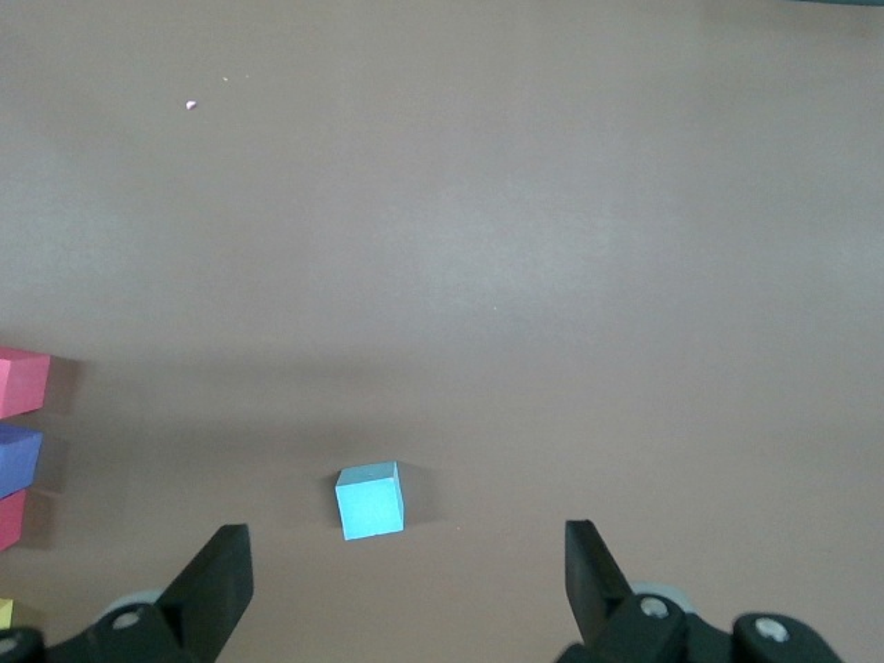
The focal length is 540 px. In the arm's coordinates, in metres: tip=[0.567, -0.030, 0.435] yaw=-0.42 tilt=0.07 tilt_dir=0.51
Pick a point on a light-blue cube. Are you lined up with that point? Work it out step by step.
Light-blue cube: pixel (369, 491)
Spot straight below the gripper: (415, 364)
Error right in the picture ~ -0.049 m
Error up in the picture ~ -0.124 m
Picture right, in the arm's axes = (cos(yaw), sin(yaw)) = (cos(-0.42), sin(-0.42)) = (0.913, -0.408)
Picture up, in the arm's axes = (-sin(yaw), cos(yaw)) = (0.408, 0.913)
Move = error right * picture right + error up * picture up = -0.049 * (0.913, -0.408) + (-0.124) * (0.408, 0.913) = (-0.095, -0.093) m
New position = tip + move = (0.567, -0.030) + (-0.095, -0.093) = (0.472, -0.123) m
Length of the move = sqrt((-0.095)**2 + (-0.093)**2) = 0.133 m
Lined up (within 0.02 m)? 0.133 >= 0.02, so no
